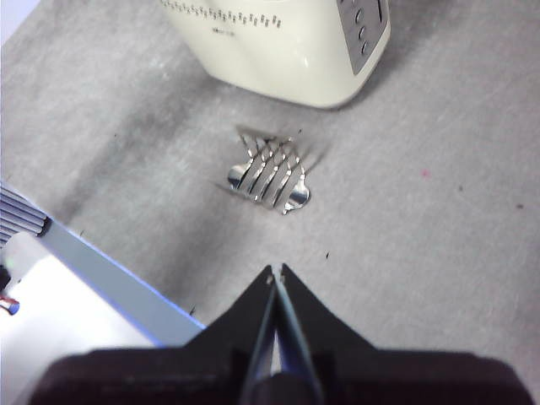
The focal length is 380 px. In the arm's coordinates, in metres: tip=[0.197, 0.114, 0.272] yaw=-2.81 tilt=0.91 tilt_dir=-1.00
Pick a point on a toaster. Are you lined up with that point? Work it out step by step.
Toaster: pixel (310, 52)
Going straight down, the gripper lands at: (358, 370)
Gap right in the picture ≈ -0.009 m
Gap up in the picture ≈ 0.276 m
Picture right, in the arm's axes = (cos(yaw), sin(yaw)) = (cos(-2.81), sin(-2.81)) = (-0.946, -0.326)
Picture up, in the arm's axes = (-sin(yaw), cos(yaw)) = (0.326, -0.946)
Move = gap right × picture right + gap up × picture up = -0.009 × (-0.946, -0.326) + 0.276 × (0.326, -0.946) = (0.098, -0.258) m
Target = tip + move = (0.197, 0.114) + (0.098, -0.258) = (0.295, -0.144) m
Length of the move = √(0.098² + (-0.258)²) = 0.276 m
Lined up (within 0.02 m)? 0.276 ≥ 0.02, so no
